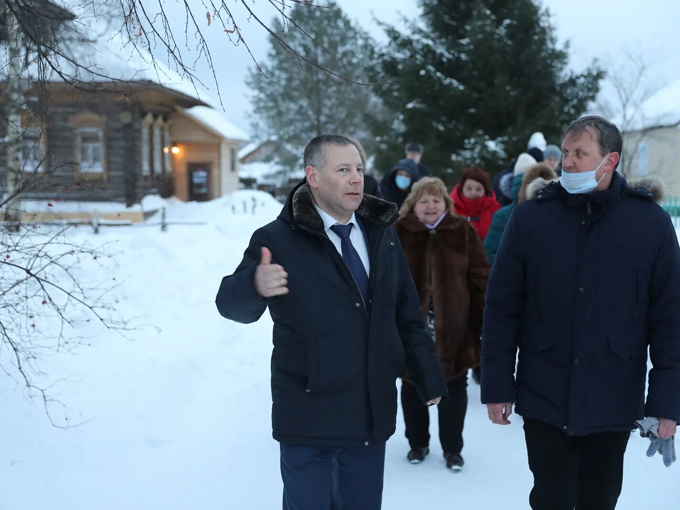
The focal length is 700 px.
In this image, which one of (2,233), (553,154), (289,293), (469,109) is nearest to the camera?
(289,293)

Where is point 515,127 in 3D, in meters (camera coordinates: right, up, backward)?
(5.04, 3.65, -20.00)

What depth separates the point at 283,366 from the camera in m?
3.09

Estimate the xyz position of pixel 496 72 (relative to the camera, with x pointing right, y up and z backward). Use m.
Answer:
(4.63, 5.39, -20.60)

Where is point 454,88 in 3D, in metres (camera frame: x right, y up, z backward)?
(3.41, 4.96, -20.77)

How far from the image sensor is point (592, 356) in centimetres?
308

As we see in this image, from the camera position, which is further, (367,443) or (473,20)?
(473,20)

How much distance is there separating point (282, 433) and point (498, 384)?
1.04m

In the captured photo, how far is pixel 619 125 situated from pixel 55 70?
28890 mm

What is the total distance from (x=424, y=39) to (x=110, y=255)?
18697mm

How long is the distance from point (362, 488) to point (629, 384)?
4.23ft

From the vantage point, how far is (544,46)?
20688 mm

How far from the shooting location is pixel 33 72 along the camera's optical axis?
571cm

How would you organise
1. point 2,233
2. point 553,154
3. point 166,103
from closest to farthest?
point 2,233, point 553,154, point 166,103

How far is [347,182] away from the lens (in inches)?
122

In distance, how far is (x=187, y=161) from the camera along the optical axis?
28171 millimetres

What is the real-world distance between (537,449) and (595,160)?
1346 mm

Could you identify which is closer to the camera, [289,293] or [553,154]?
[289,293]

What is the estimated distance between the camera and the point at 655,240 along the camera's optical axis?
308cm

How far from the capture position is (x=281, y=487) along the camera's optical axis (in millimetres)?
4834

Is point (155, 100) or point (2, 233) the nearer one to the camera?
point (2, 233)

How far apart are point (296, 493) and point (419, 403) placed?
7.50 feet

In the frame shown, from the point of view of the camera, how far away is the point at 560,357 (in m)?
3.14
